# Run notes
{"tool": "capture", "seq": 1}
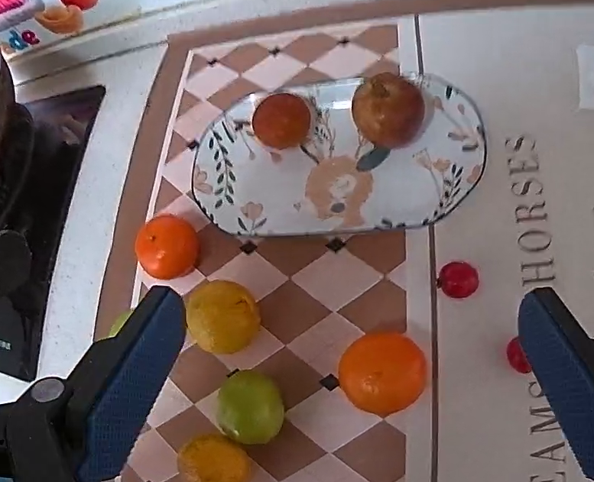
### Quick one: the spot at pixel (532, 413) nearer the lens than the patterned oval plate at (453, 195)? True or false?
True.

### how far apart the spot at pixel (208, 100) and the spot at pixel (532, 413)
45.6 cm.

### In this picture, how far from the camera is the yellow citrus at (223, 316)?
36.3 cm.

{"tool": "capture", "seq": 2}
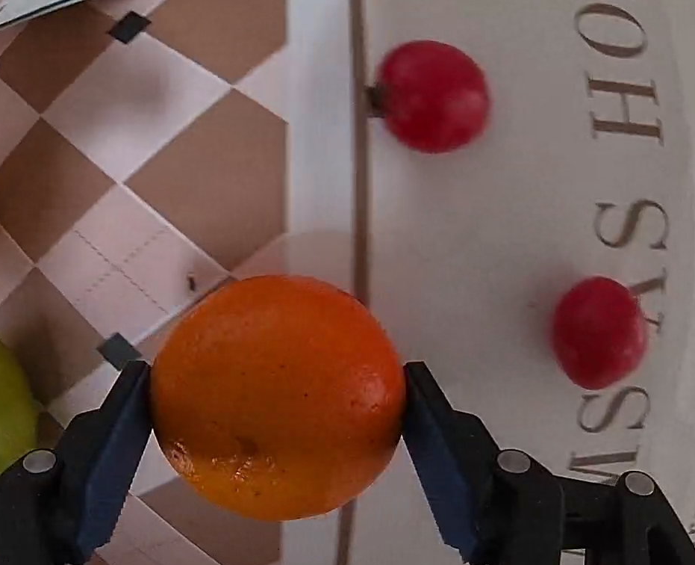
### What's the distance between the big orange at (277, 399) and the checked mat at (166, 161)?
9.1 cm.

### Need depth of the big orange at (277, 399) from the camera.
8.9 cm.

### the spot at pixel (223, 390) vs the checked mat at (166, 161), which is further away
The checked mat at (166, 161).

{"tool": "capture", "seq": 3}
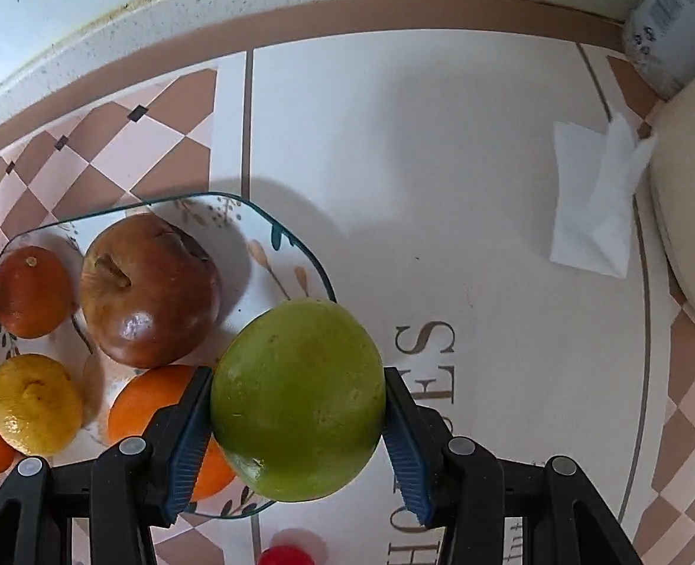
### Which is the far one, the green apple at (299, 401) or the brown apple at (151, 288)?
The brown apple.

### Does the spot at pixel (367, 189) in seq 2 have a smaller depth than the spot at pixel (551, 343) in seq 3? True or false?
True.

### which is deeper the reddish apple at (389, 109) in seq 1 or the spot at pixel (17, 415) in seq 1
The reddish apple at (389, 109) in seq 1.

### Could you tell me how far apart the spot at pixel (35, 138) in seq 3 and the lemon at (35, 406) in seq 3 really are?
23.6 cm.

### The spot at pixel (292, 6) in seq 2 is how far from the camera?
12.8 cm.

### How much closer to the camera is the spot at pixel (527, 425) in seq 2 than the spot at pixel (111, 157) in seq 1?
40.3 cm.

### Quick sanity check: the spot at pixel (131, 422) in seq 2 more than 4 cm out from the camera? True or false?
True.

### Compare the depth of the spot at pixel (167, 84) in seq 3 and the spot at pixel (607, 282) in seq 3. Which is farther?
The spot at pixel (167, 84) in seq 3.

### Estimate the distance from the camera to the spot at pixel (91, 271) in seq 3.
12.0 cm.

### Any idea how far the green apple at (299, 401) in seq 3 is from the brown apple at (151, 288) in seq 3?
7.3 cm.

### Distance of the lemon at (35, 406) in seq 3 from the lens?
12.9 cm.

